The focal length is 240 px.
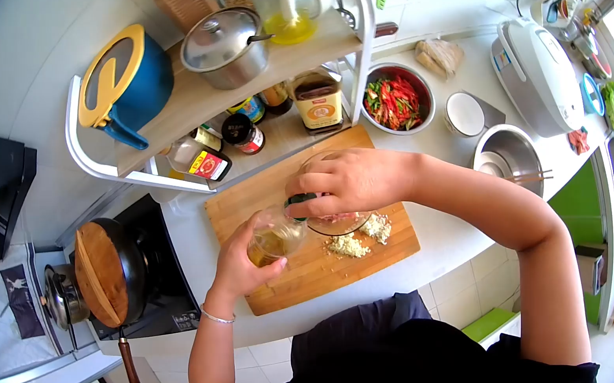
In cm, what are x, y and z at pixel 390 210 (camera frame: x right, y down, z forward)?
(18.6, 4.1, 51.6)

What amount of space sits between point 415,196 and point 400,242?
0.288 metres

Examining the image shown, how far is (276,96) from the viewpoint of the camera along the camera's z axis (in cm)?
47.2

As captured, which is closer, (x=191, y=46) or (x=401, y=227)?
(x=191, y=46)

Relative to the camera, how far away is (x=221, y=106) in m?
0.259

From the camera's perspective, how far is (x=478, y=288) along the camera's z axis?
3.807 feet

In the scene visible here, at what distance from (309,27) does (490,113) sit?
22.16 inches

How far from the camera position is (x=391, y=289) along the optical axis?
516mm

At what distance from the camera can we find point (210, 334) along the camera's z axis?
0.974 feet

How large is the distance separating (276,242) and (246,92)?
0.641ft

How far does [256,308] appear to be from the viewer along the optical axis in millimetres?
539

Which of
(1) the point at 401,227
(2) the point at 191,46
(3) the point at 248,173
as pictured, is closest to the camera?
(2) the point at 191,46

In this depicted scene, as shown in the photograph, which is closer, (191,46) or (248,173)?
(191,46)

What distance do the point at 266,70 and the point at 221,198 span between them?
0.380 meters

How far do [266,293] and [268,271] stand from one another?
0.251 metres

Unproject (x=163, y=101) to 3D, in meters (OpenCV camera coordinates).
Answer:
(-0.191, -0.120, 0.264)

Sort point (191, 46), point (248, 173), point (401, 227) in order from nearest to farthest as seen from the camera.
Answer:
point (191, 46) → point (401, 227) → point (248, 173)

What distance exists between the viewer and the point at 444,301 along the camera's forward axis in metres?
1.166

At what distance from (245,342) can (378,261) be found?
0.413 meters

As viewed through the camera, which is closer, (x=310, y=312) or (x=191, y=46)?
(x=191, y=46)

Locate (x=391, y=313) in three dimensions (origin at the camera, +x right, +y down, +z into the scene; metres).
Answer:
(0.153, 0.223, 0.380)

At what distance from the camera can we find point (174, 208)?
0.502m

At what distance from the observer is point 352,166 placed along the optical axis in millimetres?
246
